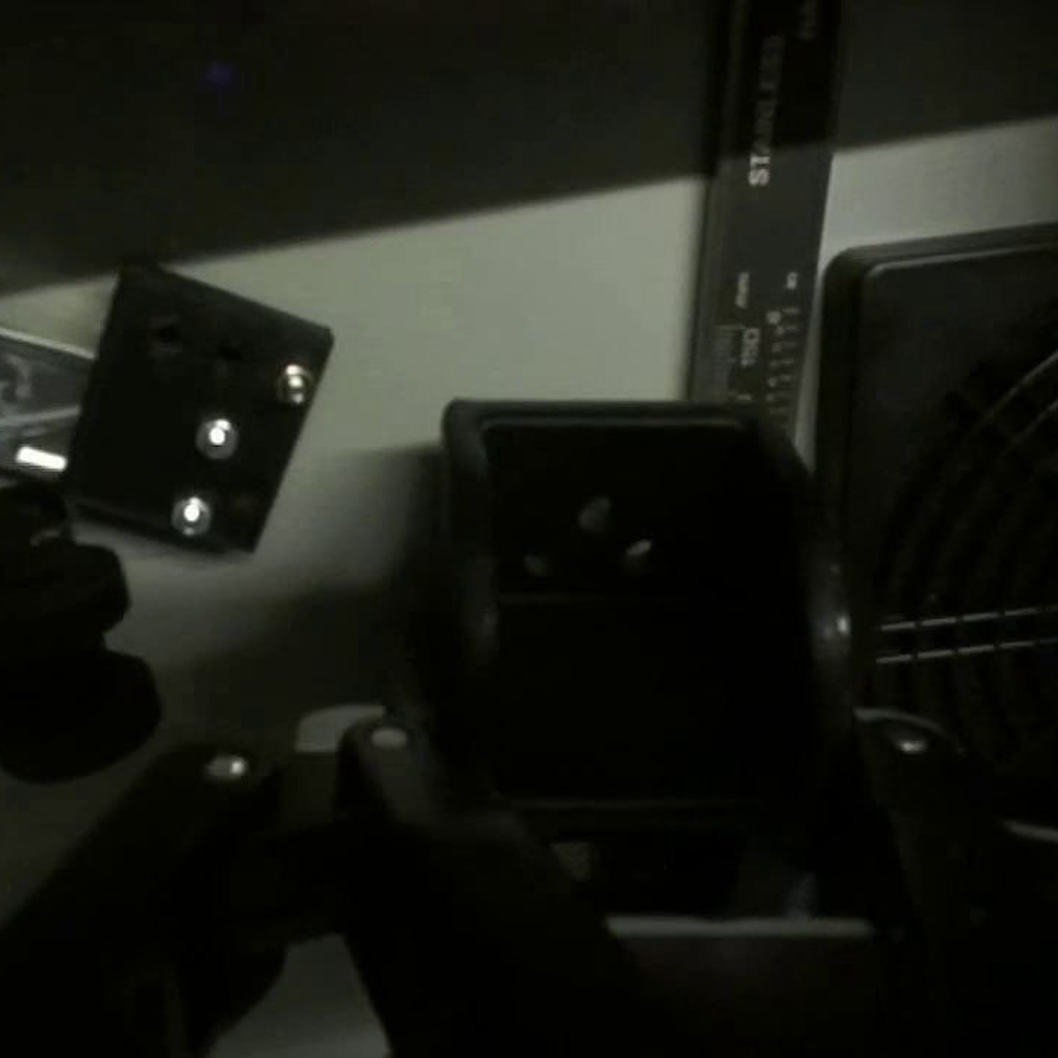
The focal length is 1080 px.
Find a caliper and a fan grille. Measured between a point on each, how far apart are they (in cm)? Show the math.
Caliper: pixel (757, 222), depth ≈ 15.4 cm
Fan grille: pixel (1029, 513), depth ≈ 16.8 cm
Gap across the image ≈ 6.3 cm
Depth gap = 16.8 - 15.4 = 1.4 cm
Straight-line distance = √(gap across the image² + depth gap²) = √(6.3² + 1.4²) = 6.5 cm
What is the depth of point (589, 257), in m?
0.159
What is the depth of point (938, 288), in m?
0.156
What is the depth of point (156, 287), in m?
0.149
